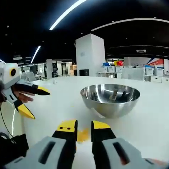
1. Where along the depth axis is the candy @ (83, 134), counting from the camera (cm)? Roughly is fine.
16 cm
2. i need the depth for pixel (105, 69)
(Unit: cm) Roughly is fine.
270 cm
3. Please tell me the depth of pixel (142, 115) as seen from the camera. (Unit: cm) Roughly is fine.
20 cm
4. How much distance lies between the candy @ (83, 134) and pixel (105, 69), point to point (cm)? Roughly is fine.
275 cm
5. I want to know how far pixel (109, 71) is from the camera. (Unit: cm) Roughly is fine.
257 cm
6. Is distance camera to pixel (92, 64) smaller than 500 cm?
yes
